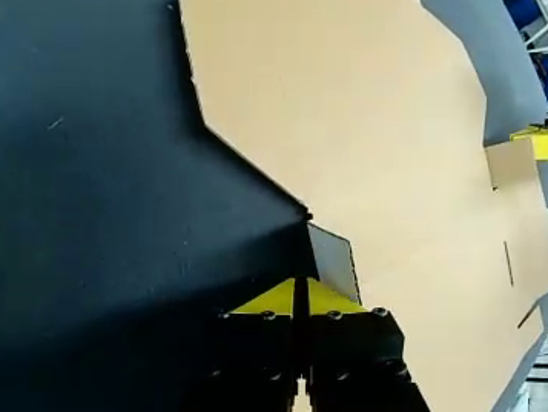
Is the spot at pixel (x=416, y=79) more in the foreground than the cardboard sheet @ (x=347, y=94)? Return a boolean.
False

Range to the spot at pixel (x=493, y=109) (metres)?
0.263 m.

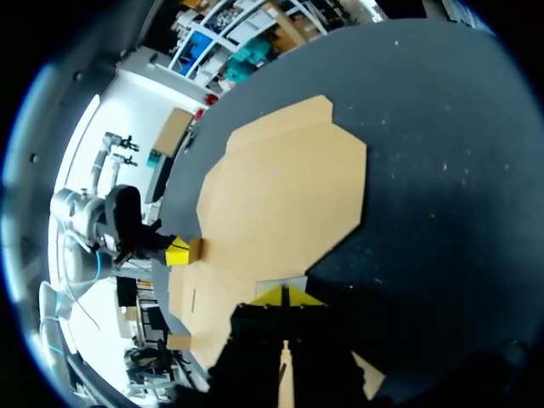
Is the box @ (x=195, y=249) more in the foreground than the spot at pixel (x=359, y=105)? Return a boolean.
False

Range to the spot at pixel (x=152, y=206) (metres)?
2.057 m.

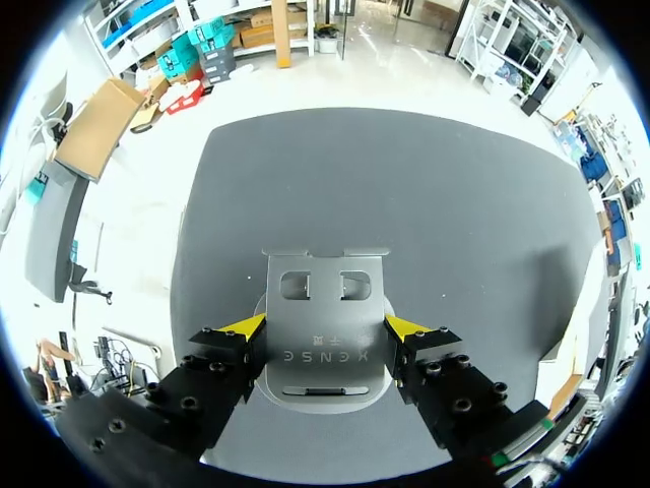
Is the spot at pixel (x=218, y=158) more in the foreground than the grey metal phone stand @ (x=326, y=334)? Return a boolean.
False

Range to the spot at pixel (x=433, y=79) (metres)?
1.541 m.

